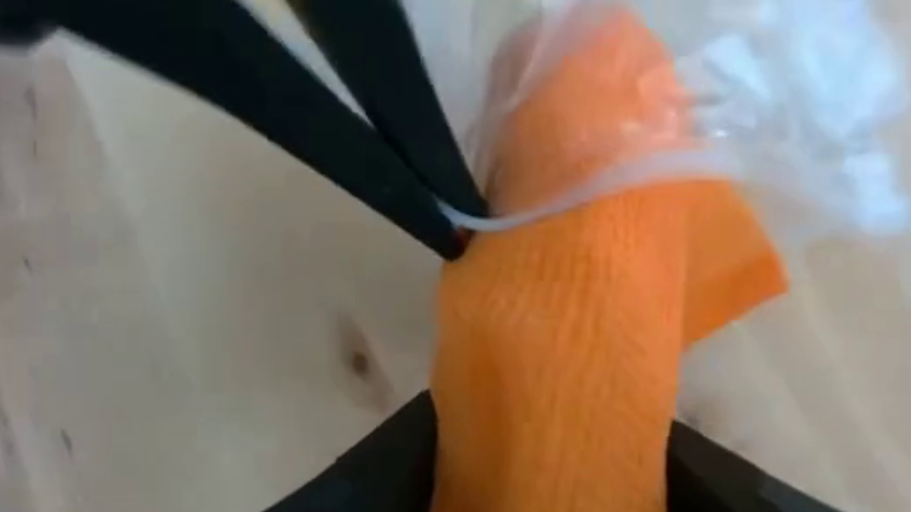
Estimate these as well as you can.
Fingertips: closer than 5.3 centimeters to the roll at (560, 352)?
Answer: yes
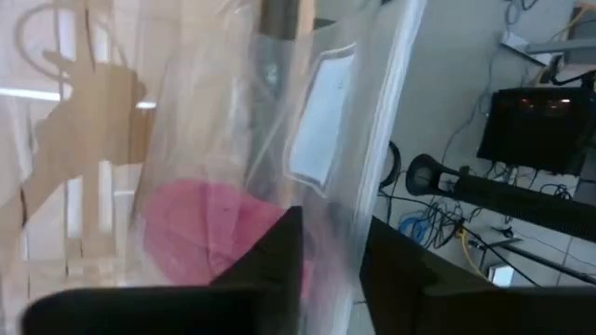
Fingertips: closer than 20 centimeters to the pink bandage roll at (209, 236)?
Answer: yes
